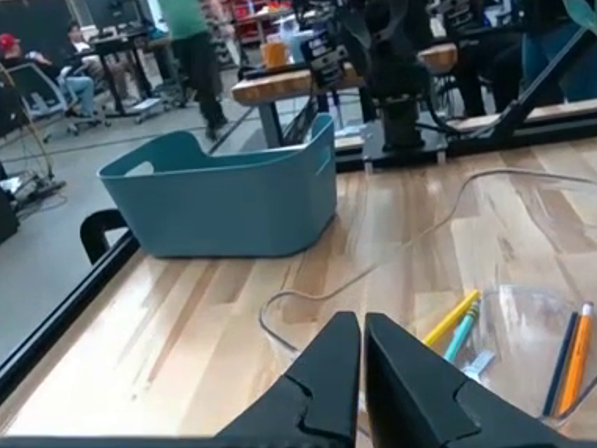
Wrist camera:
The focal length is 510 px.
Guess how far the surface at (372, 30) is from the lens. The distance between the lens and the surface at (372, 30) is 22.8 inches.
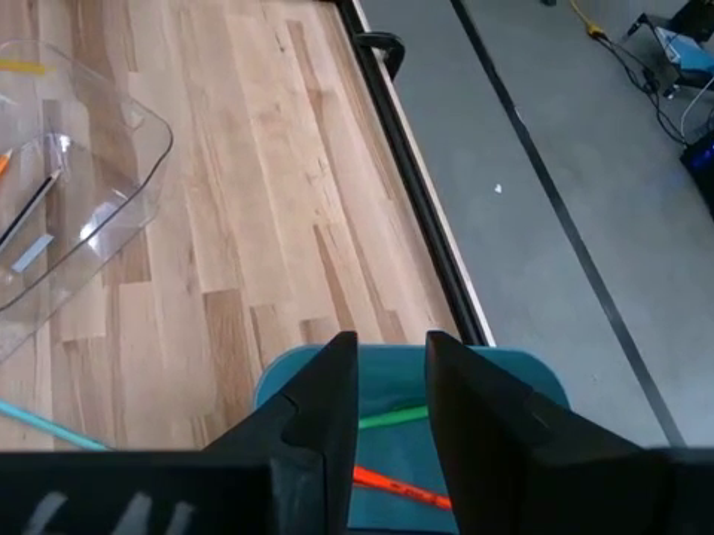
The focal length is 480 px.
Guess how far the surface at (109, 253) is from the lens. The distance between the lens and the surface at (109, 253) is 18.3 inches.
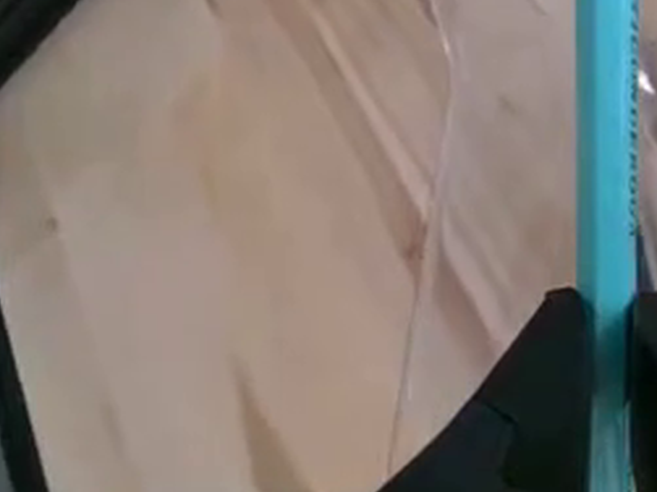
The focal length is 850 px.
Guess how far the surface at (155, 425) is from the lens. The distance between the lens and the surface at (155, 425) is 15.4 inches.
